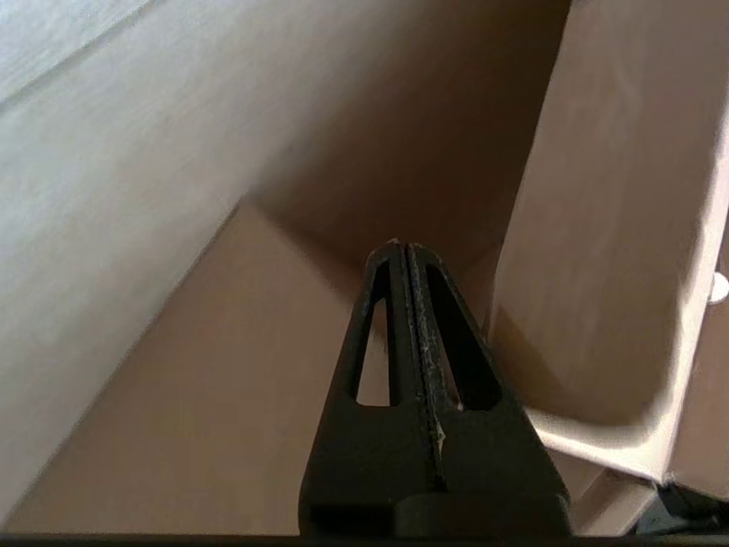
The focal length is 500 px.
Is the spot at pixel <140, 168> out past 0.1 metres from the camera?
Yep

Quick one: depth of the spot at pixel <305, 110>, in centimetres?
22.4

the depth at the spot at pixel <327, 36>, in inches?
8.4

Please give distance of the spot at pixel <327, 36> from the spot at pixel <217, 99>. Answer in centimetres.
5.7

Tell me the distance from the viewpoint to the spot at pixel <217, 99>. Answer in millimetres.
196

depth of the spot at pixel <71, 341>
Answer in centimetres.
20.3

